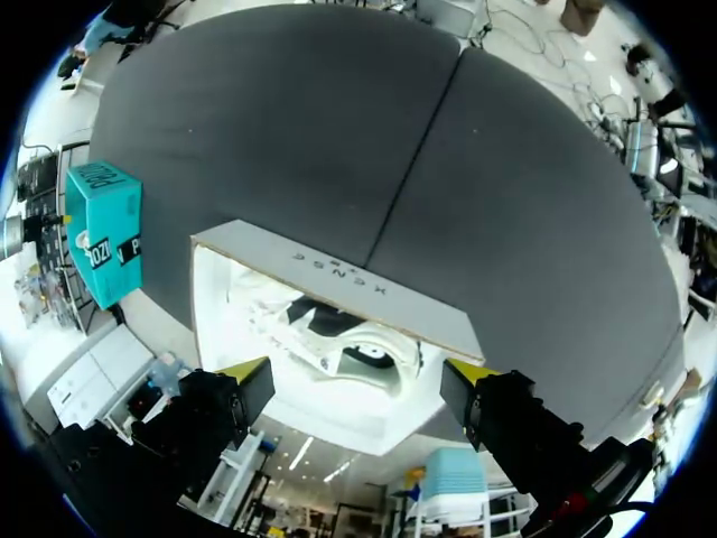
foreground pick, the white cardboard shoebox @ column 336, row 275 vs point column 296, row 284: point column 296, row 284
straight-line distance point column 431, row 223 to the white cardboard shoebox @ column 336, row 275: 5.3 inches
depth of point column 459, row 451: 62.8 inches
farther from camera (point column 373, row 344 vs point column 458, row 307): point column 458, row 307
point column 431, row 223 distance from viewpoint: 11.1 inches
point column 434, row 287 z-depth: 12.3 inches
point column 362, row 420 camera depth: 16.1 inches
